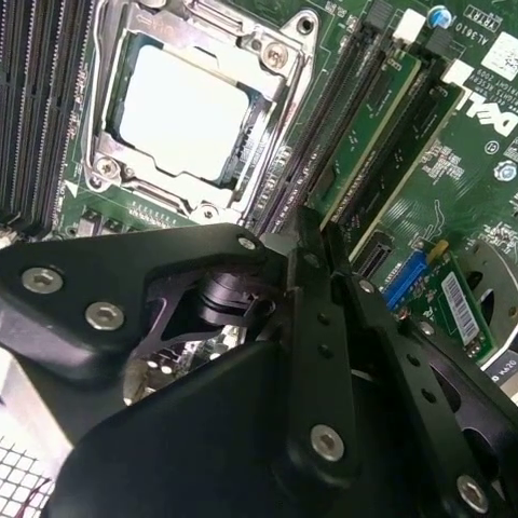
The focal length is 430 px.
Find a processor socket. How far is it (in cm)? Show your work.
Position in the image: (202, 85)
Edges: (92, 100), (292, 120)
Size in pixels = √((292 - 92)² + (120 - 100)²) = 201 px
Real size ≈ 7.8 cm
Distance = focal length × real size / size in pixels = 430 × 7.8 / 201 = 16.7 cm
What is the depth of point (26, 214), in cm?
19.5
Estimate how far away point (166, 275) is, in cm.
8.9
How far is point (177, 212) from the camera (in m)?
0.186
